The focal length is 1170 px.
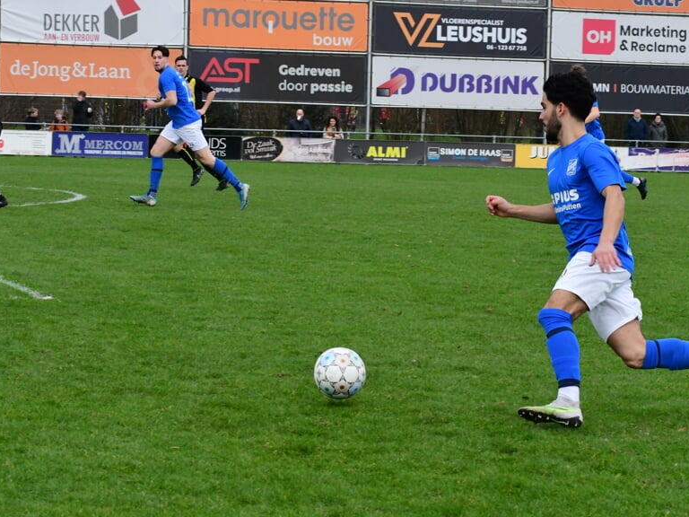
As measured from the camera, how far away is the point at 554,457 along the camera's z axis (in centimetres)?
498

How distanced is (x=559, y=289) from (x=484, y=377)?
117 cm

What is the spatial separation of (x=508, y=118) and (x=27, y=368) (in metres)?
36.9

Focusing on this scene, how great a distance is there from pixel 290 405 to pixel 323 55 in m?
27.4

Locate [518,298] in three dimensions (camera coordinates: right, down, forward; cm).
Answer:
(139, 32, 933)

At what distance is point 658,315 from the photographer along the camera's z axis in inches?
345

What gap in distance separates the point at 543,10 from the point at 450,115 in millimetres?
10802

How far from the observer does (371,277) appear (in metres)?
10.2

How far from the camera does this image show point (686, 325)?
8.37m

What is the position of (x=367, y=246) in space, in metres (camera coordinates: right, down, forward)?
(0.24, -0.13, 12.33)

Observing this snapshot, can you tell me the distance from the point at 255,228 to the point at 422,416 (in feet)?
26.6

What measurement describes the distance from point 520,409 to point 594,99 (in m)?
1.56

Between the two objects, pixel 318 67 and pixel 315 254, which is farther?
pixel 318 67

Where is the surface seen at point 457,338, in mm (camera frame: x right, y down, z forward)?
(737, 525, 7637)

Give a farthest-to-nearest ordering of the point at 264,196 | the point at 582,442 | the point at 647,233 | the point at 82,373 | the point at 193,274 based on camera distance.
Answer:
the point at 264,196 → the point at 647,233 → the point at 193,274 → the point at 82,373 → the point at 582,442

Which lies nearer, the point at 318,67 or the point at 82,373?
the point at 82,373

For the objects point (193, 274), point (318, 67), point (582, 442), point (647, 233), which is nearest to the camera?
point (582, 442)

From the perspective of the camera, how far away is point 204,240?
1234cm

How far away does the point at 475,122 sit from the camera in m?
42.9

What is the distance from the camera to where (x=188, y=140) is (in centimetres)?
1567

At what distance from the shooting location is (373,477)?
4.64 meters

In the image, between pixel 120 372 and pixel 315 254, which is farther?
pixel 315 254

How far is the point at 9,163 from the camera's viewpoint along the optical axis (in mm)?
25125
